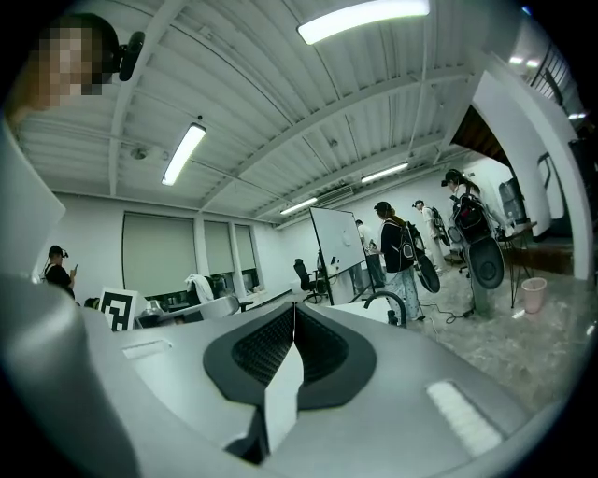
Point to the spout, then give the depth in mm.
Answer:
(397, 299), 531 mm

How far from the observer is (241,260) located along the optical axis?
3924mm

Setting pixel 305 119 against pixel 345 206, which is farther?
pixel 345 206

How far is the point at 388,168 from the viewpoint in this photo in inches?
104.91

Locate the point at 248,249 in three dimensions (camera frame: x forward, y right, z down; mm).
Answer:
(4227, -1527, 457)

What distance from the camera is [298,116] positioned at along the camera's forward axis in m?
1.53

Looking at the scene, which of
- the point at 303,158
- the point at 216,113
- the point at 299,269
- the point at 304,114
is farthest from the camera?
the point at 299,269

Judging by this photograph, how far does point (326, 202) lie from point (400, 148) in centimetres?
229.8

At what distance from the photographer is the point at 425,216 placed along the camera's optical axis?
2.47 metres

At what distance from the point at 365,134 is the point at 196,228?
397.3cm

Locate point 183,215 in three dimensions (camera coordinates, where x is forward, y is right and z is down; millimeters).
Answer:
(2690, -2584, -451)

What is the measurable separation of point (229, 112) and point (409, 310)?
10.403ft

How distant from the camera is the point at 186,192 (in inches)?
94.96

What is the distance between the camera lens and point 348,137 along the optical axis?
6.757ft

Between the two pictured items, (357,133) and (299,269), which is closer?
(357,133)

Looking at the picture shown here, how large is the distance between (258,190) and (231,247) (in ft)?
5.71

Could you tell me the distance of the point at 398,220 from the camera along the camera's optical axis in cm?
146.0

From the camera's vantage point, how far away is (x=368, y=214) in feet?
12.74
